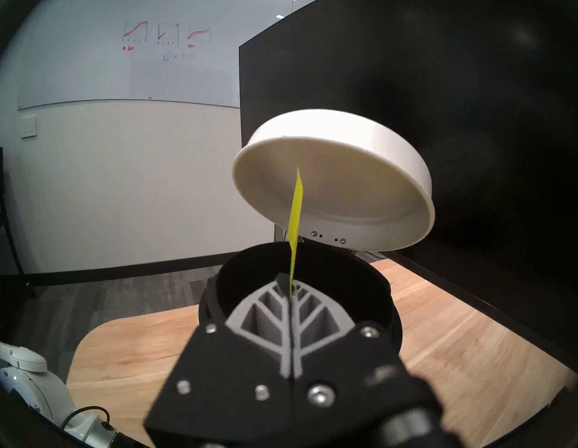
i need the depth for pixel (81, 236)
~1.333 m
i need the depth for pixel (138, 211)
~1.464 m
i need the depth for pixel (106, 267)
~1.495 m
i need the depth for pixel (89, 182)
~1.246 m
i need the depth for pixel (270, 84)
~0.452 m
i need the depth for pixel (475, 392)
~0.316 m
